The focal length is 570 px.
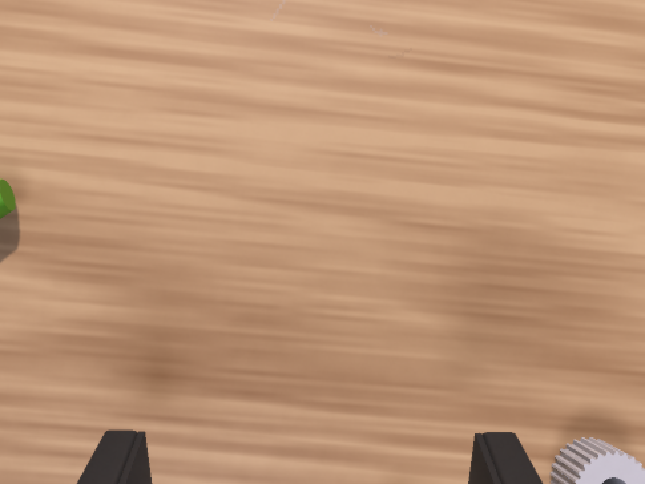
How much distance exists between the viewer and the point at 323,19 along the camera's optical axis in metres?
0.164

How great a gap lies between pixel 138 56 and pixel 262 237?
0.062m

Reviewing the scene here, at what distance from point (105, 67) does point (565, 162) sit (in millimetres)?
135

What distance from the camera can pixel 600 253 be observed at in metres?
0.170

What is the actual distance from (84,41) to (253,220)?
0.069 m

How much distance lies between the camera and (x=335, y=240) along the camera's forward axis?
0.162 m

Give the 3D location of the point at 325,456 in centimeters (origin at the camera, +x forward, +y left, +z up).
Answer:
(16.0, -0.1, -5.9)

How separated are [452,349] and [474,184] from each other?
47 mm

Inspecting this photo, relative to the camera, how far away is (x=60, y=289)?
0.154 meters

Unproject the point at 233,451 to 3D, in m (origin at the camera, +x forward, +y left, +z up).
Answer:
(0.157, 0.024, -0.057)

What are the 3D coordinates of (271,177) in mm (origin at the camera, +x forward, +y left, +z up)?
(161, 14, 18)

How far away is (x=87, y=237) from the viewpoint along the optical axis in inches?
6.09

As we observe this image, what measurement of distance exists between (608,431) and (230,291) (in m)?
0.114

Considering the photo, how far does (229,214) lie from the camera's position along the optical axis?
0.522 ft

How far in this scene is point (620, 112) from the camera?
6.78 inches

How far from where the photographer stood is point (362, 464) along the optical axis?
0.528ft

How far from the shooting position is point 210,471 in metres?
0.157
